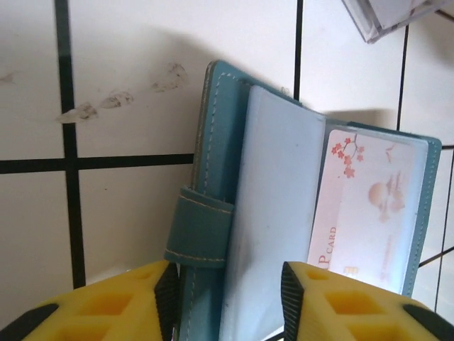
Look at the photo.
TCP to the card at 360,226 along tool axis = 5.1 centimeters.
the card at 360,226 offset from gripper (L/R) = Right: 7.0 centimeters.
